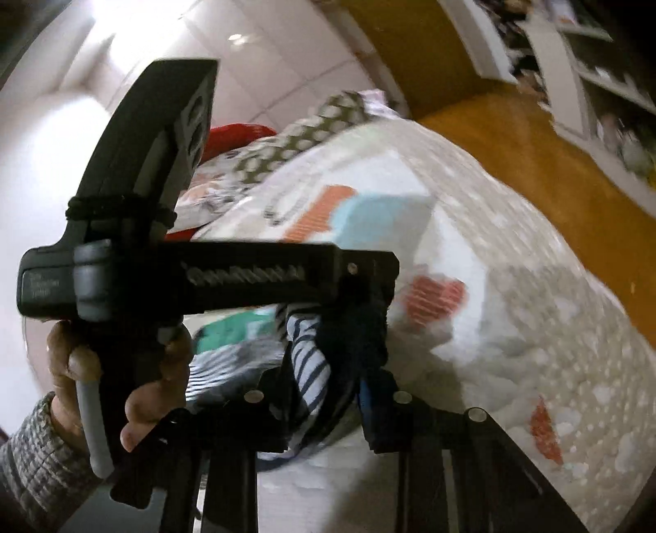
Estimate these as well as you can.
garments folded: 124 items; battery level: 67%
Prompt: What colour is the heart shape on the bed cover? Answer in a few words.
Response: Red

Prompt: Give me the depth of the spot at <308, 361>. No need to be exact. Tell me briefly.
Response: Maybe 10 cm.

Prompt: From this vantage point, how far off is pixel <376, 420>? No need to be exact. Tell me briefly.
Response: Maybe 7 cm.

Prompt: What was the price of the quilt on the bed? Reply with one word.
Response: Unknown

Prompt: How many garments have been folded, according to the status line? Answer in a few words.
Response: 124 items

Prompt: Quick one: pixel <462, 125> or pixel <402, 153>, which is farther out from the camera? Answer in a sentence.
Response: I think pixel <462, 125>.

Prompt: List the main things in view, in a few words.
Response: Black gripper, hand, bed, quilt, striped cloth, shelves

